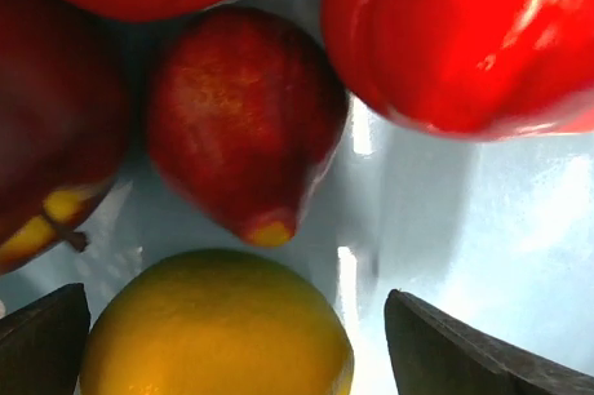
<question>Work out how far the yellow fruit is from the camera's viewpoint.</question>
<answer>I'd estimate 4.5 inches.</answer>
